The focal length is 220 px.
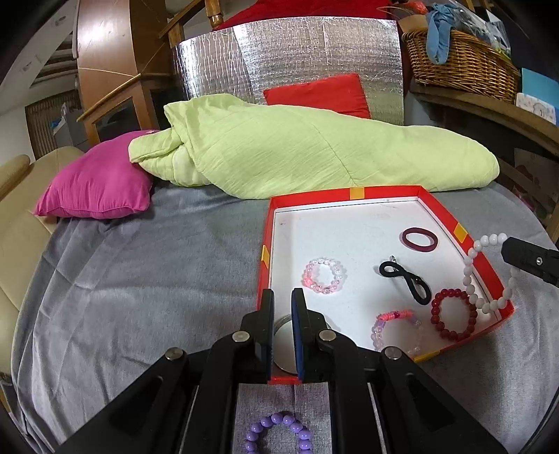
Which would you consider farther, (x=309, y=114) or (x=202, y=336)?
(x=309, y=114)

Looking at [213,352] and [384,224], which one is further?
[384,224]

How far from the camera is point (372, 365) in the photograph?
6.6 cm

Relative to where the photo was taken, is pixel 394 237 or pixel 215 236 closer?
pixel 394 237

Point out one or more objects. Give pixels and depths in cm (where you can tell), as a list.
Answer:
- red cushion (318,94): 71.1 cm
- pink-lilac bracelet (393,328)
- rolled light-green quilt (297,154): 35.6 cm
- silver bangle (285,332)
- pink bead bracelet (325,276)
- dark maroon bangle (418,239)

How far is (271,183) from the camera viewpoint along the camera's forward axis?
1.276 ft

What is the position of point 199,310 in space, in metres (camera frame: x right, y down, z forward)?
(-0.094, 0.083, 0.231)

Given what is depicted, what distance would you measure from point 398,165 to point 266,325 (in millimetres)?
379

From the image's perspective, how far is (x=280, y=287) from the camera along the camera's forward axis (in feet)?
0.77

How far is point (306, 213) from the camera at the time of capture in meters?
0.33

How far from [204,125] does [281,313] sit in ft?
1.23

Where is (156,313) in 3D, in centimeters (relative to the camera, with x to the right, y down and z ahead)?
(-15.6, 9.4, 22.9)

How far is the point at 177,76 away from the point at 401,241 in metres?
1.09

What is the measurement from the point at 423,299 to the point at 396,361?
158mm

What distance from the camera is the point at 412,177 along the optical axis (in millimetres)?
332

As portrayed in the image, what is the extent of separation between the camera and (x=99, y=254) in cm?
37.2

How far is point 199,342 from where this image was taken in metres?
0.20

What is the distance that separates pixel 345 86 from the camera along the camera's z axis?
0.68 m
